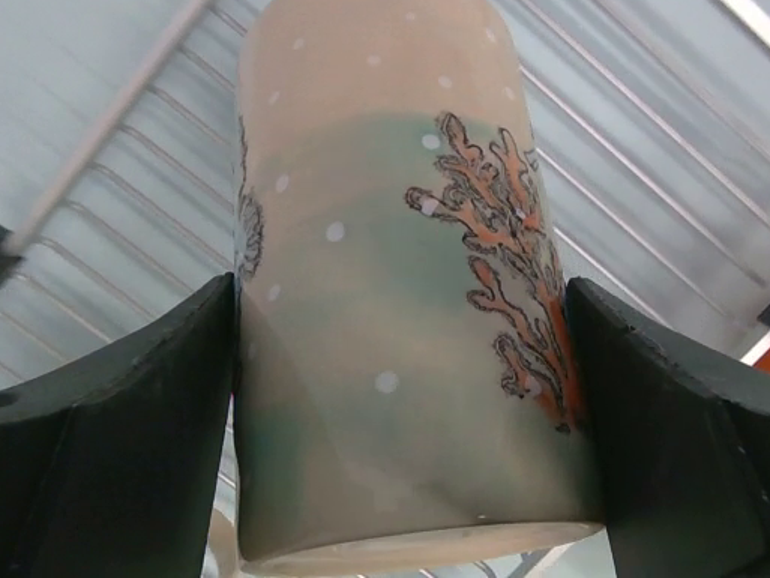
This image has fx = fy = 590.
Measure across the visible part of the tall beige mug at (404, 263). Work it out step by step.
Physical size ≈ 7.1 cm
Opposite edges: (239, 283), (554, 246)
Size in the image = √((554 - 239)² + (283 - 246)²) = 317 px
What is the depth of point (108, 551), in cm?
8.5
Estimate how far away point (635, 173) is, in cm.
32.4
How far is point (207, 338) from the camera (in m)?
0.121
